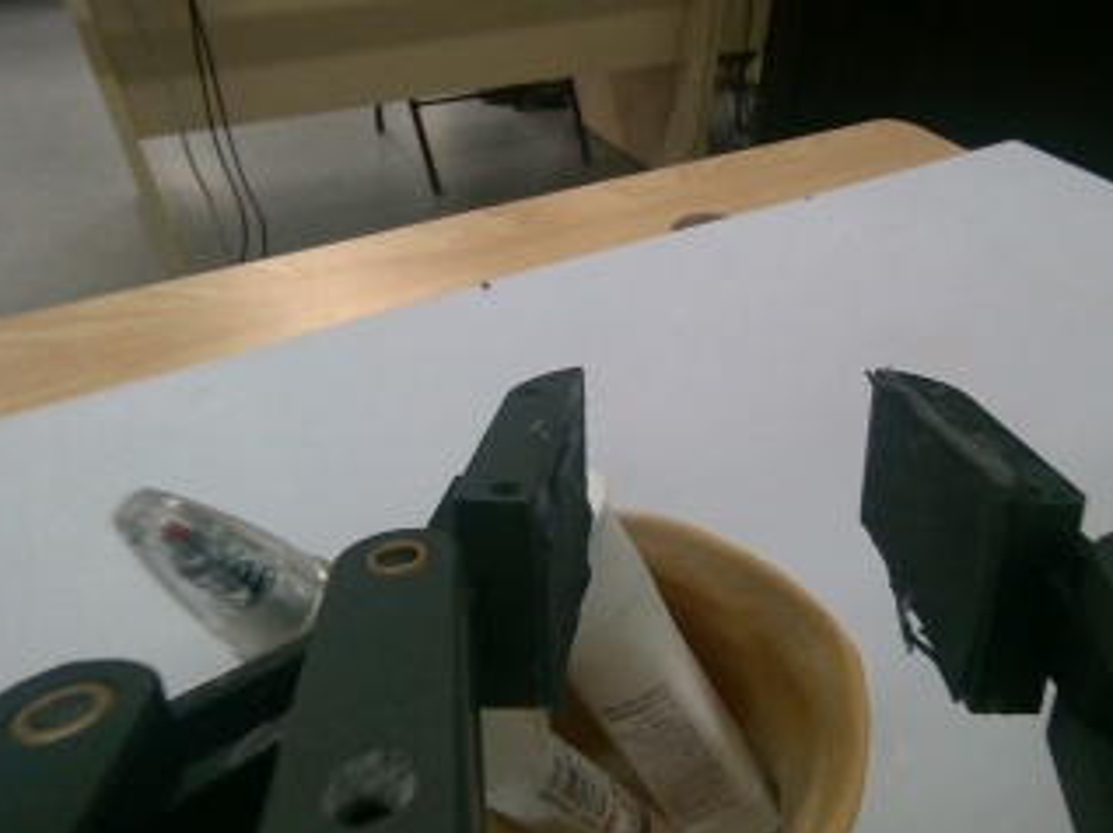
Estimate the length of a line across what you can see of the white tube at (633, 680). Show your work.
Actual size ≈ 2.2 cm
Edge pixels: (588, 706), (689, 650)
Size in pixels = √((689 − 588)² + (706 − 650)²) = 115 px
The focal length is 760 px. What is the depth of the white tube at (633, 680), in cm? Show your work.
Distance = focal length × actual size ÷ size in pixels = 760 × 2.2 ÷ 115 = 14.5 cm
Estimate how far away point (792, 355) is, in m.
0.32
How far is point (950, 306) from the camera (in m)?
0.36
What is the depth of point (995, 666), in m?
0.08
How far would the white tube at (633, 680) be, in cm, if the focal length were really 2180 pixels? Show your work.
Distance = focal length × actual size ÷ size in pixels = 2180 × 2.2 ÷ 115 = 41.7 cm
